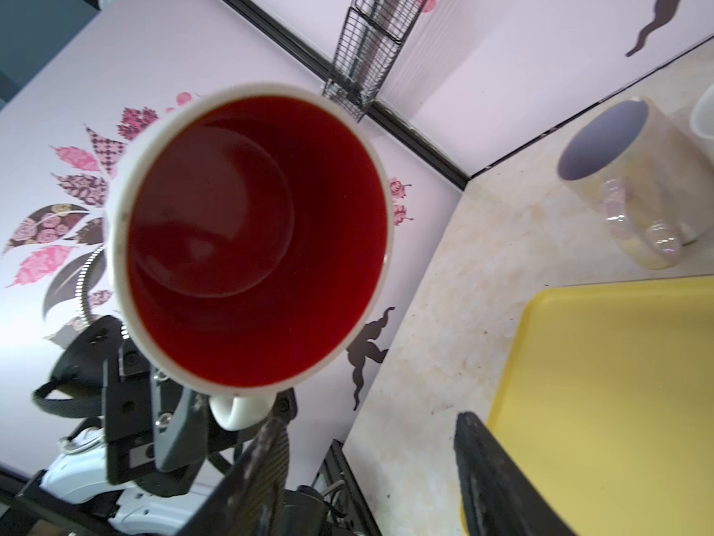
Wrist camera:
How far in the gripper's pointing direction does the mug at 633,166 lie beyond the fingertips?
[1] 0.126m
[2] 0.196m
2
Please report the left/right offset of the mug at 633,166 from the gripper.
[1] right 0.220m
[2] left 0.220m
1
Tell the distance of the fingers tips to the yellow tray at 661,414.
[1] 0.273m
[2] 0.457m
1
